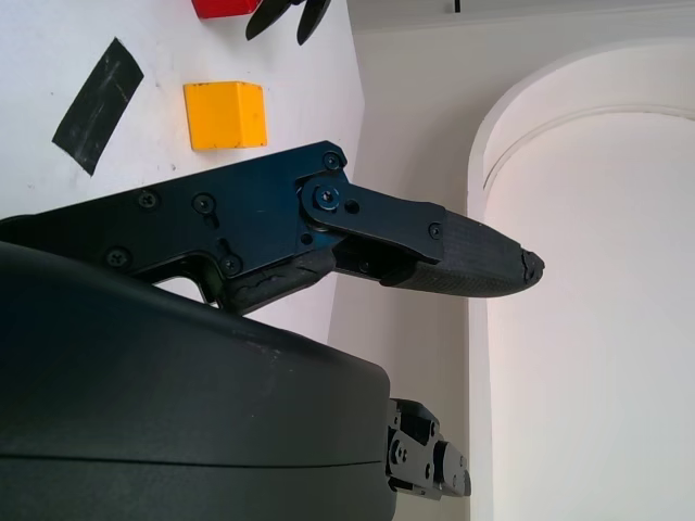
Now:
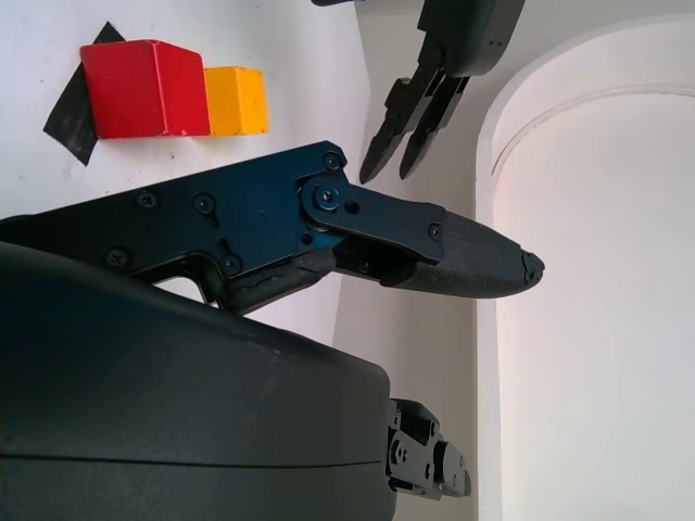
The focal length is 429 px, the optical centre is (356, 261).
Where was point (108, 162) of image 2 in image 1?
[111, 172]
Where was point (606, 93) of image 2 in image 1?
[594, 110]
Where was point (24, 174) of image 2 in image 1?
[32, 182]
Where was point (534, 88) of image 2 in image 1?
[525, 104]
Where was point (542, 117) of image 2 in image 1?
[532, 133]
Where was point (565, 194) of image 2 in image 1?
[556, 207]
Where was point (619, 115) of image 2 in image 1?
[607, 131]
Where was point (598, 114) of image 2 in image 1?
[587, 130]
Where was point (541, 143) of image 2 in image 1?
[532, 158]
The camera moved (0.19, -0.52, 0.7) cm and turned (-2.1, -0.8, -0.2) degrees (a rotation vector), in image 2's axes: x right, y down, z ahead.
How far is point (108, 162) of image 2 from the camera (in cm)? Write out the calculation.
Match in image 1: (111, 172)
Lens distortion: small
With the camera's turn undone = (111, 172) rotated by (2.1, 0.8, 0.2) degrees = (117, 155)
Parallax in x = 117 - 108 = 9 px, too small to triangulate
Depth by eye ≈ 25.4 cm
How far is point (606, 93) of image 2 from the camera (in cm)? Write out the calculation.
Match in image 1: (594, 110)
Lens distortion: small
With the camera's turn undone = (594, 110) rotated by (2.1, 0.8, 0.2) degrees = (606, 92)
Parallax in y = 92 - 93 = -1 px, too small to triangulate
Depth by eye ≈ 76.5 cm
